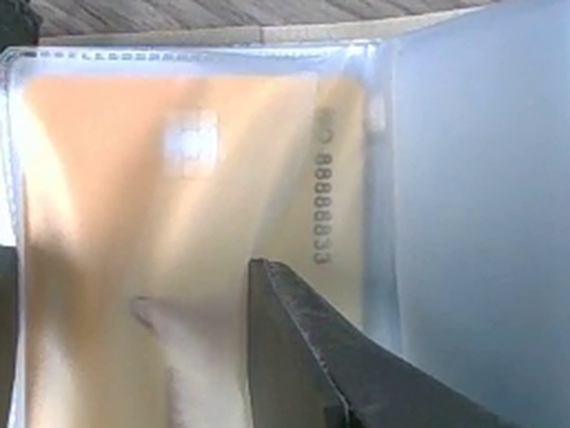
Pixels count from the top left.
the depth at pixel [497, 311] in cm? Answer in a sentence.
From the lens, pixel [497, 311] is about 13.0 centimetres away.
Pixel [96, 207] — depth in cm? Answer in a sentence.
The photo places pixel [96, 207] at a depth of 14.8 centimetres.
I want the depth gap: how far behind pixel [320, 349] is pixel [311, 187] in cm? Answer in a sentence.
Along the optical axis, pixel [311, 187] is offset behind pixel [320, 349] by 5.0 centimetres.
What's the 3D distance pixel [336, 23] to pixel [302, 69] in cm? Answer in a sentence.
Going straight from pixel [336, 23] to pixel [302, 69] covers 1.2 centimetres.
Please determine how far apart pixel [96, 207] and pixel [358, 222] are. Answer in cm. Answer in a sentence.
The straight-line distance between pixel [96, 207] and pixel [358, 222] is 4.1 centimetres.
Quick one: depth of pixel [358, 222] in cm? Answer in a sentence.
Relative to the camera, pixel [358, 222] sits at a depth of 15.5 centimetres.
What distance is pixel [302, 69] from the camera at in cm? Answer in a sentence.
The camera is separated from pixel [302, 69] by 15.3 centimetres.
